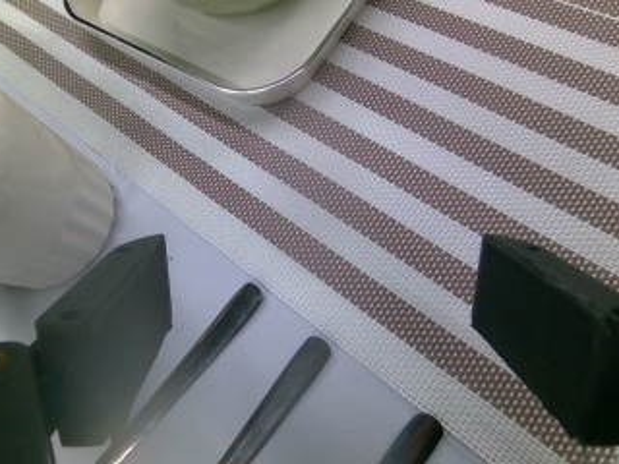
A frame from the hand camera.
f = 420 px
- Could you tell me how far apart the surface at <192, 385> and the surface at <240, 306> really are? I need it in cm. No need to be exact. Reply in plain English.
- Measured point to point, the surface at <192, 385> and the surface at <240, 306> are 3 centimeters apart.
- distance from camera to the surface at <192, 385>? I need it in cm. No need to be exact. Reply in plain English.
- The depth of the surface at <192, 385> is 15 centimeters.
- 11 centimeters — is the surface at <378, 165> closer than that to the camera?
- No.
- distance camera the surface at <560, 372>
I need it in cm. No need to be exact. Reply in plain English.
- Seen from the camera, the surface at <560, 372> lies at a depth of 7 centimeters.
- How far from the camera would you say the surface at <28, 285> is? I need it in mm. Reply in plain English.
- The depth of the surface at <28, 285> is 160 millimeters.
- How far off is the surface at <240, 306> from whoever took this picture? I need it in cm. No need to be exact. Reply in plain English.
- In this image, the depth of the surface at <240, 306> is roughly 16 centimeters.
